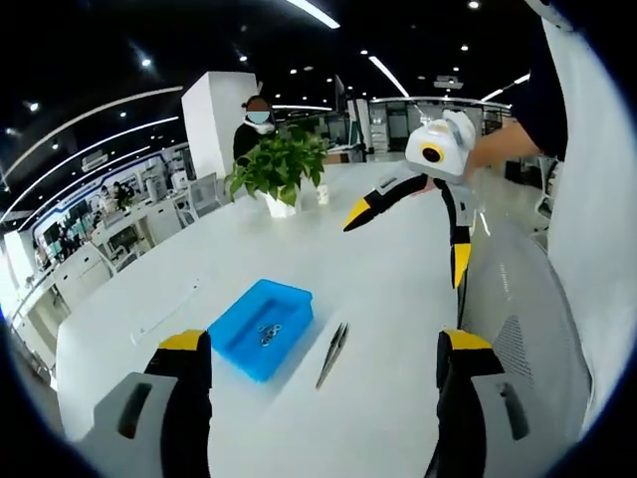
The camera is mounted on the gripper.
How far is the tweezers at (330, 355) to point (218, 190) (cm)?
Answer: Roughly 286.7 cm
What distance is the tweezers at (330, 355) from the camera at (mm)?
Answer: Roughly 284 mm
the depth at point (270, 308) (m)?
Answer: Roughly 0.388 m
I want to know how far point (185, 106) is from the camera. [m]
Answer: Roughly 2.611 m
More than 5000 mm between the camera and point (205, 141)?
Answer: No
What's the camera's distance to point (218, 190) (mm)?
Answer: Roughly 2603 mm
